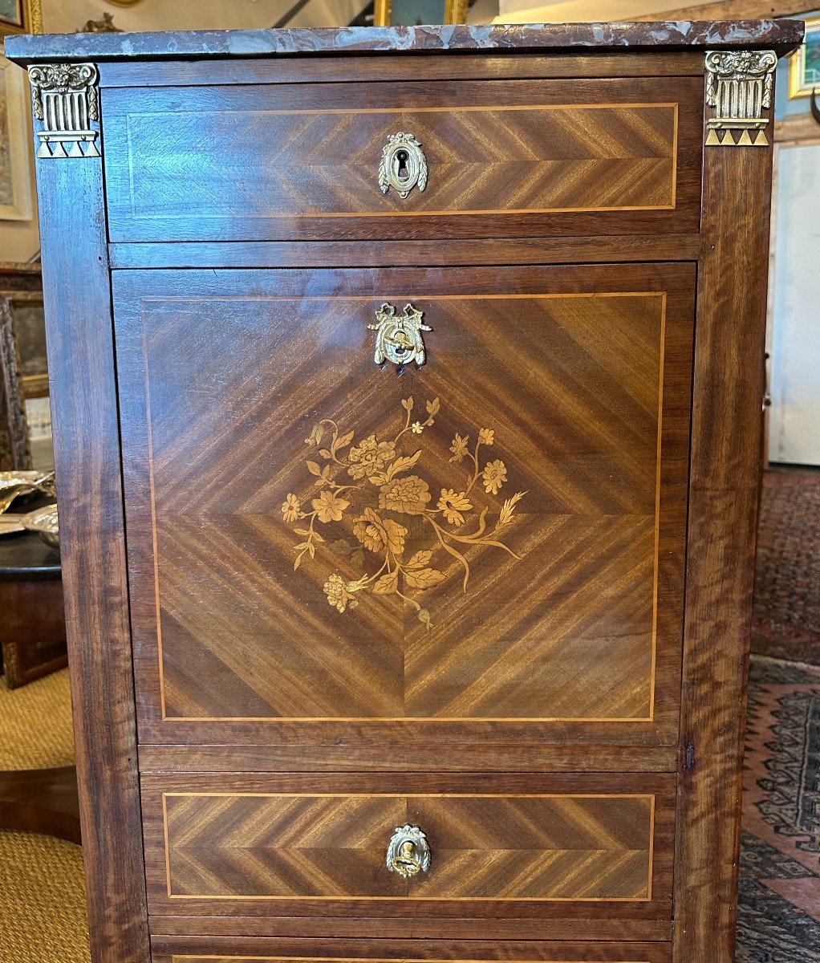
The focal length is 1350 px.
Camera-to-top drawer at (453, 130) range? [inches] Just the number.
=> 45.6
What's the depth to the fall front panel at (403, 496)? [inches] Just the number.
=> 47.6
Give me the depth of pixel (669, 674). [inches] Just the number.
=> 48.5
